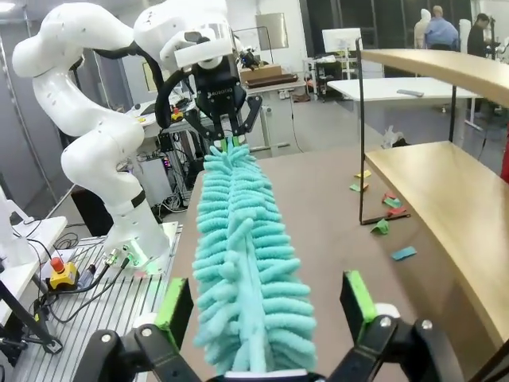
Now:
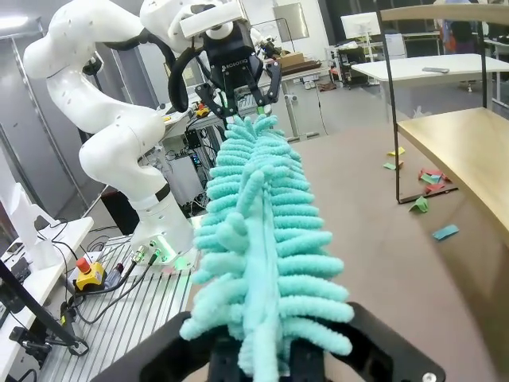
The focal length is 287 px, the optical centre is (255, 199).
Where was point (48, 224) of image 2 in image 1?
[21, 220]
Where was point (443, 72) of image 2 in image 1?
[417, 95]
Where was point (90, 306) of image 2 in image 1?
[63, 305]
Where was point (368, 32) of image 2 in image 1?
[347, 47]
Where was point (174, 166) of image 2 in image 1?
[145, 168]
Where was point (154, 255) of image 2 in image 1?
[127, 258]
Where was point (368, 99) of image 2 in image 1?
[341, 115]
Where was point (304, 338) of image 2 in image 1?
[283, 343]
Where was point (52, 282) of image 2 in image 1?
[27, 280]
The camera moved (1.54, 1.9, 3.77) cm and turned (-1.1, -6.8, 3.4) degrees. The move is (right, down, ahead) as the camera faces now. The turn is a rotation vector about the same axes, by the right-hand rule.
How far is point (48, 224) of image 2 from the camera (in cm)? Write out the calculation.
Match in image 1: (21, 220)
Lens distortion: too large to triangulate
Depth ≈ 93.4 cm
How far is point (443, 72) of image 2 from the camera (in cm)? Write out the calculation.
Match in image 1: (417, 95)
Lens distortion: too large to triangulate
Depth ≈ 122.0 cm
